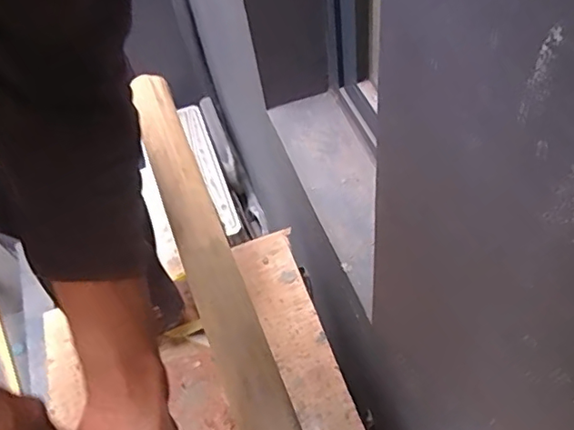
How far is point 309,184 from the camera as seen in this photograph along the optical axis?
3.041 feet

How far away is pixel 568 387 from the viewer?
0.273 meters

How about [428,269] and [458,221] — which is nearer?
[458,221]

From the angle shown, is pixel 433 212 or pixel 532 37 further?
pixel 433 212

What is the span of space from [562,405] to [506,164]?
0.485 ft

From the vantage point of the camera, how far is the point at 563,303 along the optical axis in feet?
0.810

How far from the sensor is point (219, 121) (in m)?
2.117

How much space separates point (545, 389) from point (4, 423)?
319mm

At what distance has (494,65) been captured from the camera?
0.761 feet

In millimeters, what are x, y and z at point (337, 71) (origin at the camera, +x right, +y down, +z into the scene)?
(99, -259, 949)

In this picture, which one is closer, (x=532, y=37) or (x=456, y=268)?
(x=532, y=37)

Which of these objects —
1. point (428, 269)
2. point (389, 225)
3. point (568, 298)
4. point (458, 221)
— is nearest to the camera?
point (568, 298)

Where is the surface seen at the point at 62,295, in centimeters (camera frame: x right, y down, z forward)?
(-14.2, 5.3, 37.1)

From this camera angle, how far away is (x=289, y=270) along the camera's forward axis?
906mm

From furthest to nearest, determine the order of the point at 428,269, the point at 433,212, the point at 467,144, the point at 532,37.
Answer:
the point at 428,269, the point at 433,212, the point at 467,144, the point at 532,37

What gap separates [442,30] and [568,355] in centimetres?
18.4

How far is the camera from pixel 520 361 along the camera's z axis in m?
0.317

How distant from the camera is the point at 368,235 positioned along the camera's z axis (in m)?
0.840

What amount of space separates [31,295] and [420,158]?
2.334 metres

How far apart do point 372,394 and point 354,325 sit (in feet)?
0.512

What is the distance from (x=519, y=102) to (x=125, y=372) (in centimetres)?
29.5

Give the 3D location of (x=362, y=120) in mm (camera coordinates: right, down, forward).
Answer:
(142, -169, 932)

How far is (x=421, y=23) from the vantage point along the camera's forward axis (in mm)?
288
